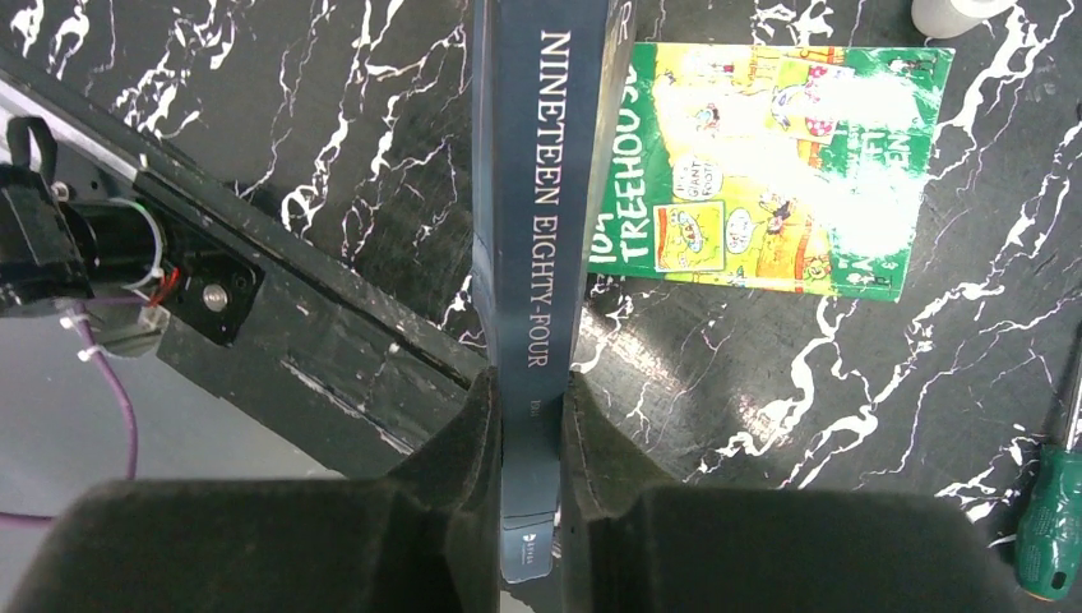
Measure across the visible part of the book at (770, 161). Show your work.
Actual size: about 12.8 cm
Opposite edges: (759, 288), (781, 48)
Size in the image = sqrt((781 - 759)^2 + (288 - 48)^2) = 241 px
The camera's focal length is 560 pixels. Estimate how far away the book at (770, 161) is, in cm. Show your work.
Depth = focal length * actual size / size in the image = 560 * 12.8 / 241 = 29.7 cm
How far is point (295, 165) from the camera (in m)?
0.386
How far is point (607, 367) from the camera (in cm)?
36.7
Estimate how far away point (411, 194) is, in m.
0.373
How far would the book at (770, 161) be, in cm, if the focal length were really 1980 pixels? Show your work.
Depth = focal length * actual size / size in the image = 1980 * 12.8 / 241 = 105.2 cm
